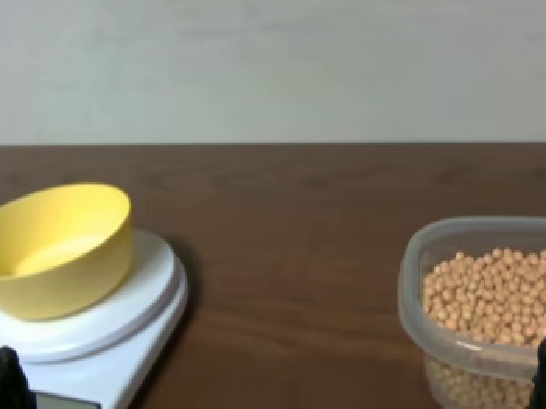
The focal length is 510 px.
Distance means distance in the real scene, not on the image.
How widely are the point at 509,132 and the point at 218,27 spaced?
34.4cm

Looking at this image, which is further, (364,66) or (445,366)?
(364,66)

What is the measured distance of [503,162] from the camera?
0.511 metres

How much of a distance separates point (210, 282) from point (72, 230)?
0.374 ft

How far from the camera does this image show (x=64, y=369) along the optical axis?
30.1 cm

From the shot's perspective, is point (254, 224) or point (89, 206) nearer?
point (89, 206)

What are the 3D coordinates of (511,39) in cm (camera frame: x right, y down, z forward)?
(23.7, -16.4, 50.7)

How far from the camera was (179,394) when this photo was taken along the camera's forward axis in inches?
12.15

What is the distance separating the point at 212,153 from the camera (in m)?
0.635

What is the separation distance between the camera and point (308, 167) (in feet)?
1.842

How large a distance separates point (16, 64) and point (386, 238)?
0.548 m

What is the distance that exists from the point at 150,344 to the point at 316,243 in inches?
6.82

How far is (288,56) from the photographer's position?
57.5 cm

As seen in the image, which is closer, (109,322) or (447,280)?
(447,280)

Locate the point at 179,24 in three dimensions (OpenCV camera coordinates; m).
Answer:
(-0.108, -0.208, 0.589)

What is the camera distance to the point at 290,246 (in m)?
0.435

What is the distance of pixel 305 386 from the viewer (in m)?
0.301

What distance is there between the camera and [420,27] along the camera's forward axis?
524mm

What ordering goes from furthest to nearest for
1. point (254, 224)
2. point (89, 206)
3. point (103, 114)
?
point (103, 114) > point (254, 224) > point (89, 206)

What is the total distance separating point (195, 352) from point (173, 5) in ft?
1.347

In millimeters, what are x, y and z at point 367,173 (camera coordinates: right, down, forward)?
(99, -32, 531)

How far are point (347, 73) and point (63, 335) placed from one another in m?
0.405

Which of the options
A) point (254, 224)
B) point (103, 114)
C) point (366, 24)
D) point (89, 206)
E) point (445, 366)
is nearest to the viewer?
point (445, 366)
